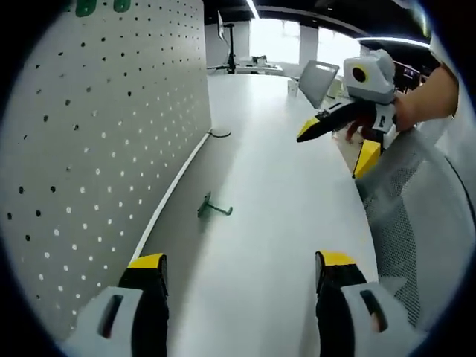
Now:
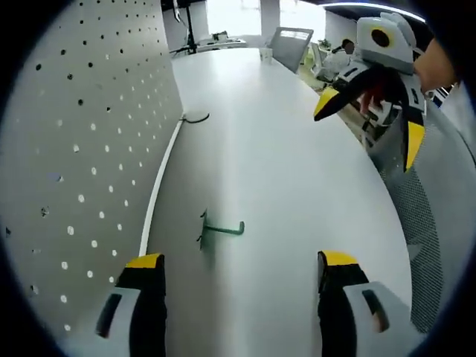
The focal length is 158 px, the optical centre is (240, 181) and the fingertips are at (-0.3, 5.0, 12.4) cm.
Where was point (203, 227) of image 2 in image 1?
[204, 203]
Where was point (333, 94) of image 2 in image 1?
[314, 122]
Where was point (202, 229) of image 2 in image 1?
[203, 204]
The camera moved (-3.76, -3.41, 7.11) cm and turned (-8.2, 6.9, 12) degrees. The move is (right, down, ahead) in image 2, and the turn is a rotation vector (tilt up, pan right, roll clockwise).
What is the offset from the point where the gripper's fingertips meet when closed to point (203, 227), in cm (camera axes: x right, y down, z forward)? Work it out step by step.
Match in image 1: (204, 203)
Lens distortion: small
Corrected for the turn = (204, 203) rotated by (8.2, -6.9, -12) degrees = (187, 190)
Parallax in y = 190 - 227 = -37 px
Pixels from centre = 190 - 181 = 9 px
Depth = (focal length * move down - pixels from centre * move ahead) / parallax = (158 * (-3.41) - 9 * 7.11) / (-37) = (-538.78 - 63.99) / (-37) = -602.77 / (-37) = 16.3 cm
Right of the camera ~ -4.0 cm
Down from the camera ~ 4.9 cm
From the fingertips = (right, down, depth) - fingertips = (-4.0, 4.9, 16.3) - (-0.3, 5.0, 12.4) = (-3.7, -0.1, 3.9) cm
Between the fingers? no
